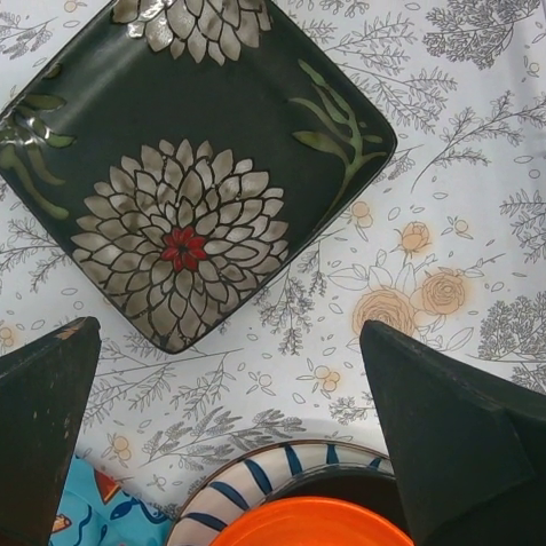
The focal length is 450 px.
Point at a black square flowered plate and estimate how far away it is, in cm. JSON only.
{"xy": [188, 144], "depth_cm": 28.9}
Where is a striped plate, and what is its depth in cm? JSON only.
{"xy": [238, 488], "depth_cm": 28.3}
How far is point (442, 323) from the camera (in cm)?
28.2
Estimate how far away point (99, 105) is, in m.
0.29
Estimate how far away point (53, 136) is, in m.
0.29
